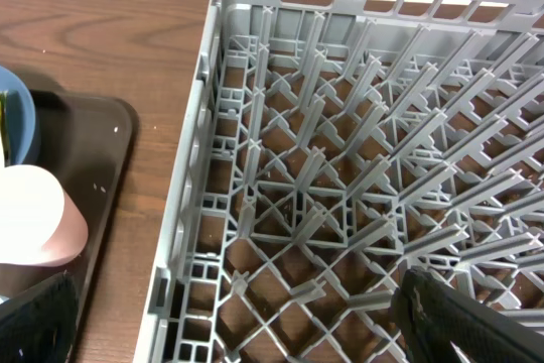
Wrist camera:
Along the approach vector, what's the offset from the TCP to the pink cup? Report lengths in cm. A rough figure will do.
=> 13 cm
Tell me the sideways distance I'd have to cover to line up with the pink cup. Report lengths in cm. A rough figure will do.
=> 16 cm to the left
